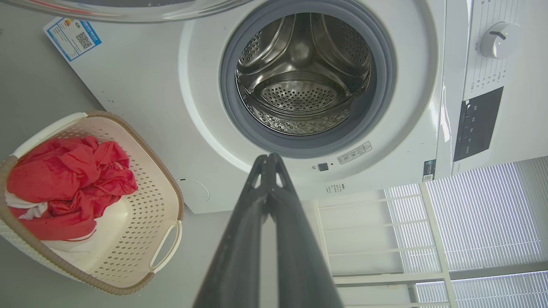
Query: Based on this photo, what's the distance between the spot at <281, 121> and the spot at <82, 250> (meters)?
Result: 0.498 meters
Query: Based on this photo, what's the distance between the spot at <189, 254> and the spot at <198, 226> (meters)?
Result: 0.095 meters
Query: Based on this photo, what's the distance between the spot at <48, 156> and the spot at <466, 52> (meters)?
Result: 0.717 meters
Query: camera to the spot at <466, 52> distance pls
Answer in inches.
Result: Roughly 13.5 inches.
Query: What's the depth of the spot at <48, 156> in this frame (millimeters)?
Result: Roughly 327 millimeters from the viewpoint.
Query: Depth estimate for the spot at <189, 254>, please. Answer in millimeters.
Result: 693 millimeters.
